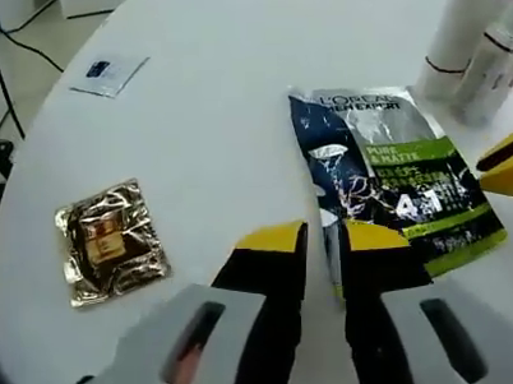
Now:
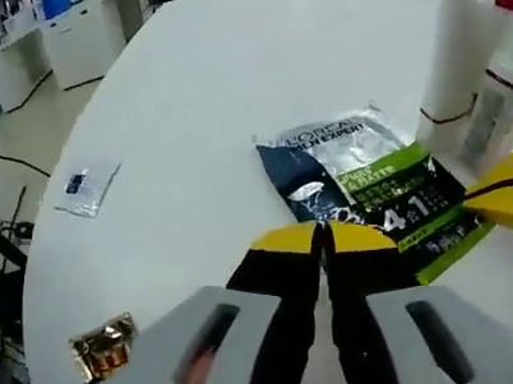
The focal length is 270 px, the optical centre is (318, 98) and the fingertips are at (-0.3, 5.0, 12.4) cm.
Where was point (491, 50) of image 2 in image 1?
[490, 21]
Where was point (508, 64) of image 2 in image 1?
[502, 30]
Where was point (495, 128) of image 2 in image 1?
[484, 81]
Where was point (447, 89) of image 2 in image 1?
[450, 45]
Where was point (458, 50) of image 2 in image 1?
[463, 16]
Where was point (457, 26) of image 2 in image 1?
out of view
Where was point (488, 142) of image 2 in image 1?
[476, 92]
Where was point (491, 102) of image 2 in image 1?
[483, 61]
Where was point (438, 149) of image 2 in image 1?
[434, 96]
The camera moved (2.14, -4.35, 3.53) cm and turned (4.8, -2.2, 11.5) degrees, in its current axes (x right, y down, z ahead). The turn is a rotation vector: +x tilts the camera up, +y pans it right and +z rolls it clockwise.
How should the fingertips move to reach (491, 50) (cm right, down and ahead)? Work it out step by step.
Match in image 1: (490, 21)
Lens distortion: too large to triangulate
Depth ≈ 14.3 cm
Right of the camera ≈ 10.9 cm
Down from the camera ≈ -3.0 cm
From the fingertips = (right, down, depth) - fingertips = (10.9, -3.0, 14.3) - (-0.3, 5.0, 12.4) = (11.2, -8.0, 1.9) cm
Between the fingers? no
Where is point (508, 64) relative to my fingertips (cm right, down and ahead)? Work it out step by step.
Match in image 1: (502, 30)
Lens distortion: too large to triangulate
Depth ≈ 13.1 cm
Right of the camera ≈ 11.3 cm
Down from the camera ≈ -2.0 cm
From the fingertips = (right, down, depth) - fingertips = (11.3, -2.0, 13.1) - (-0.3, 5.0, 12.4) = (11.6, -7.0, 0.7) cm
Between the fingers? no
